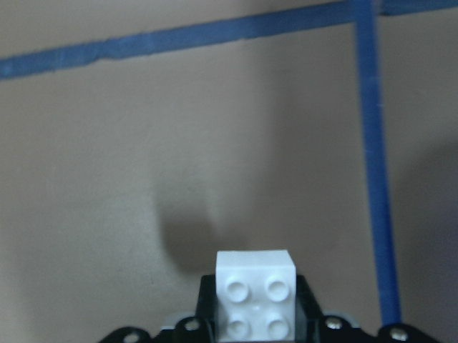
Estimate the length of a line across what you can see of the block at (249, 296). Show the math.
True size ≈ 3.2 cm
Endpoints: (217, 296), (295, 296)
Apparent size = 295 - 217 = 78 px
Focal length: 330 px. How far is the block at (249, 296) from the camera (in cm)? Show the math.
Depth = focal length · true size / apparent size = 330 · 3.2 / 78 = 13.5 cm
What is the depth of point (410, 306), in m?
0.172
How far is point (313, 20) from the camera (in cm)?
15.9
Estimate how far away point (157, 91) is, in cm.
16.6
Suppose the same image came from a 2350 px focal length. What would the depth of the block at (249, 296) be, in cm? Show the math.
Depth = focal length · true size / apparent size = 2350 · 3.2 / 78 = 96.4 cm
